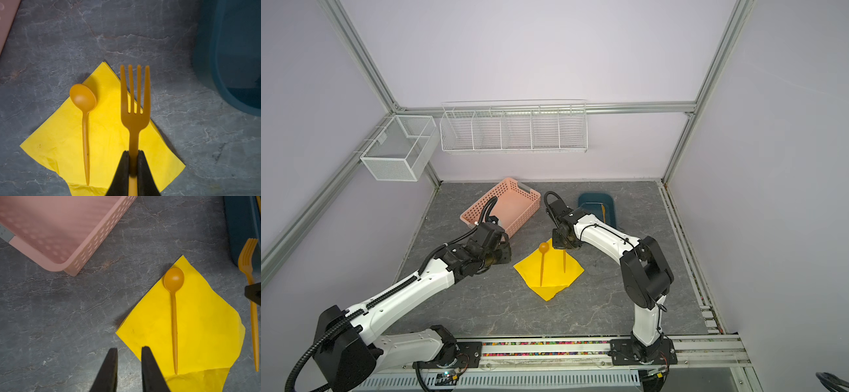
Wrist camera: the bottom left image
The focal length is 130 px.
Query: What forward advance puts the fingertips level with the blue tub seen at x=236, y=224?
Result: Looks like 240 mm.
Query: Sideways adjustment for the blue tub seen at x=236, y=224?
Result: Probably 239 mm to the right.
